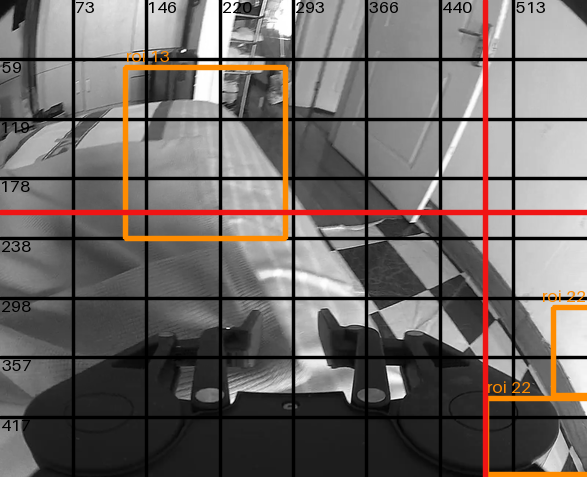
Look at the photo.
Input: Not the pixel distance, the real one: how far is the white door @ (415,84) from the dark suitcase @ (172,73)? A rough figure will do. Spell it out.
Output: one hundred eight centimetres
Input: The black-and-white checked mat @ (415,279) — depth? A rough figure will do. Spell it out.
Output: ninety centimetres
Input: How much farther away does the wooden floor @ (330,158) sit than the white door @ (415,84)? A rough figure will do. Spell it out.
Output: forty-nine centimetres
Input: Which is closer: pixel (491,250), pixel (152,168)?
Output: pixel (152,168)
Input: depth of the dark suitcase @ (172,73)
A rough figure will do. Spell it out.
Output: eighty-five centimetres
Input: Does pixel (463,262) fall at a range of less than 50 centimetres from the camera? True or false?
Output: false
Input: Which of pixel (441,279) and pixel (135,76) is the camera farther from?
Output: pixel (135,76)
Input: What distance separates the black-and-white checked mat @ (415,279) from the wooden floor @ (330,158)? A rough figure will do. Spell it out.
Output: ninety-one centimetres
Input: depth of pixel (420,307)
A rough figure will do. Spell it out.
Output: eighty-one centimetres
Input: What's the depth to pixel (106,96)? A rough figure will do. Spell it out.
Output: one hundred twenty-six centimetres
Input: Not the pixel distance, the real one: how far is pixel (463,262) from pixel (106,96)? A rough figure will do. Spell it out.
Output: two hundred twenty-four centimetres
